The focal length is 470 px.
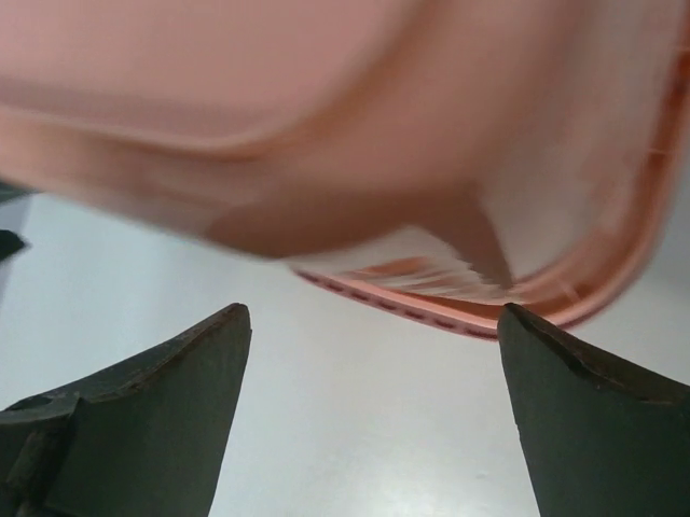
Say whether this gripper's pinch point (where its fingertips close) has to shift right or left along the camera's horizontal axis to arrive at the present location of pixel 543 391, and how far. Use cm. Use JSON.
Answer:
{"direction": "right", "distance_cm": 3.7}

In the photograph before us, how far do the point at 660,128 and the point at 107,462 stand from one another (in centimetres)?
20.0

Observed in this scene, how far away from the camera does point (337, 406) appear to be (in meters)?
0.240

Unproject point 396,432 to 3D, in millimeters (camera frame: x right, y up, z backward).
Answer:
(25, -85, -224)

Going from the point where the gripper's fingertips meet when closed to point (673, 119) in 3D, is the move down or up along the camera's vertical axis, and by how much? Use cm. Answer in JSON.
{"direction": "up", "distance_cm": 7.0}

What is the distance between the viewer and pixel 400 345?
0.225 metres

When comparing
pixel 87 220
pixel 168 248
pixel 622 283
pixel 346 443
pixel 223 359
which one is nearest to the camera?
pixel 223 359

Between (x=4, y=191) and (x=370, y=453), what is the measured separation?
21.1cm

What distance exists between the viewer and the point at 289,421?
25.5cm

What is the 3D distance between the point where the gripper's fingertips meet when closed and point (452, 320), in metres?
0.074

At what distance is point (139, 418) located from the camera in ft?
0.268

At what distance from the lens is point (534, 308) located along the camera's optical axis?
18.4 cm

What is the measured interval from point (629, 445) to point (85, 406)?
0.276ft

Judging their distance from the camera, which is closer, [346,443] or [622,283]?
[622,283]

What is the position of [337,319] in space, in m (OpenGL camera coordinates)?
(-0.003, -0.032, -0.242)

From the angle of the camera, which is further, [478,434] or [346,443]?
[346,443]

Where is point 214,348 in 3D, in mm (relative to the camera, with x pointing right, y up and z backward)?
(-32, -22, -117)

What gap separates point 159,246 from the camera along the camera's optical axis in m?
0.310

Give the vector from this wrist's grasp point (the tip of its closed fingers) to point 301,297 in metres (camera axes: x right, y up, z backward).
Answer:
(-0.033, -0.004, -0.104)

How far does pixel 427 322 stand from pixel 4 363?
0.363 m

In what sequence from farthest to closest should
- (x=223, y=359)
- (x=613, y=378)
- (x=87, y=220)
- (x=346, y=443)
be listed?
(x=87, y=220), (x=346, y=443), (x=223, y=359), (x=613, y=378)

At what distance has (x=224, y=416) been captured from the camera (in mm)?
125

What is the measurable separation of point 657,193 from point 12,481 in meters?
0.197

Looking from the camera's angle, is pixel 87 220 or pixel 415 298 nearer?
pixel 415 298

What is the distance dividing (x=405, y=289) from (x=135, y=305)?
0.200 metres

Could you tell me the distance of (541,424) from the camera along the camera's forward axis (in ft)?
0.351

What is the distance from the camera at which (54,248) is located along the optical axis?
36.6cm
